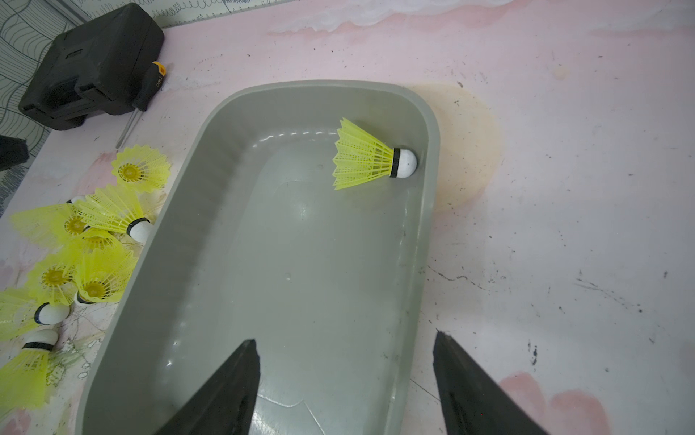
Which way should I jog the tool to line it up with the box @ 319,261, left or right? left
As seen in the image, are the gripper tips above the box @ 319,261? no
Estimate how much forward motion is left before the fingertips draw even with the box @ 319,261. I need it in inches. 5.4 in
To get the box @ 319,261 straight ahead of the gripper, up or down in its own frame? down
